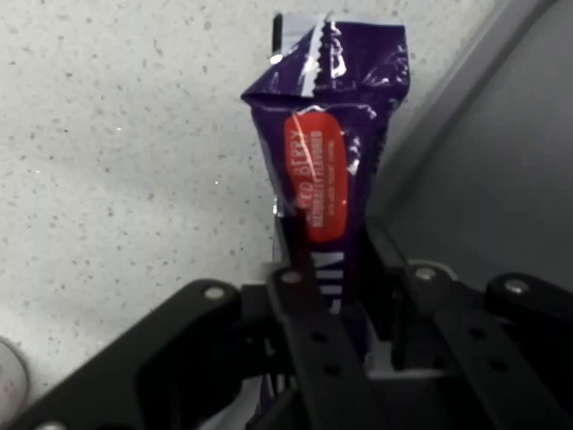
What's the range from the camera to the spot at pixel column 506, row 388? Round it.

From the lens, the spot at pixel column 506, row 388 is about 9 centimeters away.

The spot at pixel column 450, row 6 vs the spot at pixel column 340, row 81, which is nearer the lens?

Weighing the spot at pixel column 450, row 6 against the spot at pixel column 340, row 81 for camera distance, the nearer is the spot at pixel column 340, row 81.

Measure how far the spot at pixel column 432, row 159 and the spot at pixel column 341, row 424 are from each other. Round it.

The distance separating the spot at pixel column 432, row 159 and the spot at pixel column 341, row 424 is roughly 17 centimeters.

Q: distance between the spot at pixel column 75, row 417 and the spot at pixel column 340, row 81? Round it.

Between the spot at pixel column 75, row 417 and the spot at pixel column 340, row 81, the distance is 10 centimeters.

How far is the spot at pixel column 432, row 159 from me, looking through this camera? Round it.

In camera coordinates, the spot at pixel column 432, row 159 has a depth of 23 centimeters.

Guess how far the spot at pixel column 343, row 80 is from the lens. Round it.

The distance between the lens and the spot at pixel column 343, row 80 is 14 centimeters.

i need the depth for the spot at pixel column 75, row 417
Round it.

Seen from the camera, the spot at pixel column 75, row 417 lies at a depth of 8 centimeters.

